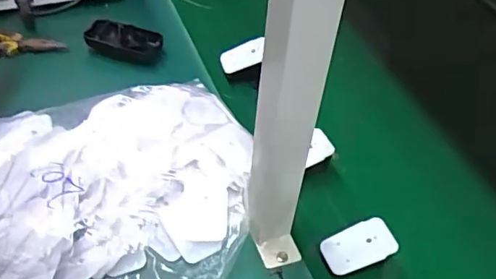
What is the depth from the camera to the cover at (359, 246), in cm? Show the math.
Edges: (326, 264), (392, 233)
True size across the line of sight ≈ 7.3 cm
Apparent size = √((392 - 326)² + (264 - 233)²) = 73 px
Focal length ≈ 510 px
Depth = focal length · true size / apparent size = 510 · 7.3 / 73 = 51.0 cm
